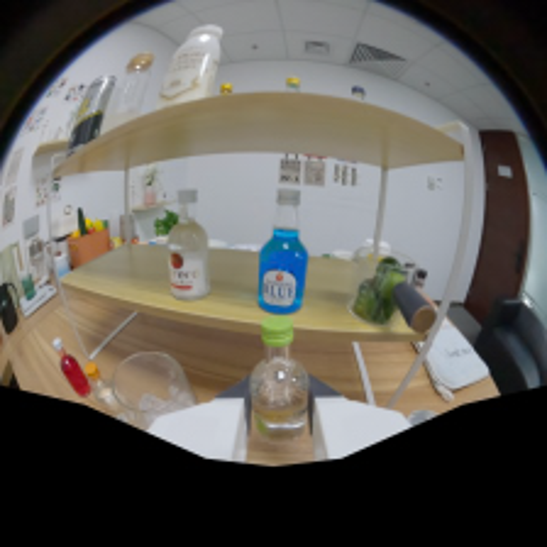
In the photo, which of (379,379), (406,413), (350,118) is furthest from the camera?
(379,379)

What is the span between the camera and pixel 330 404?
85 mm

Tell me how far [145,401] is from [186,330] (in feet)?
0.798

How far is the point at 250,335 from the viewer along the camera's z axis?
1.268 feet

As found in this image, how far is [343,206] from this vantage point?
1.800m

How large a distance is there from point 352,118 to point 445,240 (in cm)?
248.6

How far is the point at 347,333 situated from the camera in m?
0.157

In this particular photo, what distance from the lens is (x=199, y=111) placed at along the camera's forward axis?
0.110 metres

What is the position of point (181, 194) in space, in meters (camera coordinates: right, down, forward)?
(-0.077, -0.068, 0.159)

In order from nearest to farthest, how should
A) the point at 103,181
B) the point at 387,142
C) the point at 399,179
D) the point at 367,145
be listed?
the point at 387,142 → the point at 367,145 → the point at 103,181 → the point at 399,179

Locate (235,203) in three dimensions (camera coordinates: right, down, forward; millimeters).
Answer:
(-354, -663, 1893)

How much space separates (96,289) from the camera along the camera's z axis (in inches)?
7.20

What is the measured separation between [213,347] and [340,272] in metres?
0.244

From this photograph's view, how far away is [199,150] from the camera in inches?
9.92

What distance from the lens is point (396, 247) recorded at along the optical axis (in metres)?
1.870

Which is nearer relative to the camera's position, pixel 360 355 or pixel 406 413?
pixel 406 413

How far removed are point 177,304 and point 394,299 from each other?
0.179 m

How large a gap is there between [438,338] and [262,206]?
177.7cm

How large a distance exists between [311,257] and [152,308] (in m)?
0.239

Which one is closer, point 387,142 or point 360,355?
point 387,142

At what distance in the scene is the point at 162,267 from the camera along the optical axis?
0.258 m

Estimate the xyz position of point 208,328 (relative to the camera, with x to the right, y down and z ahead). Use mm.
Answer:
(-127, 105, 396)

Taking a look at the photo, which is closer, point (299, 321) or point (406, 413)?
point (299, 321)
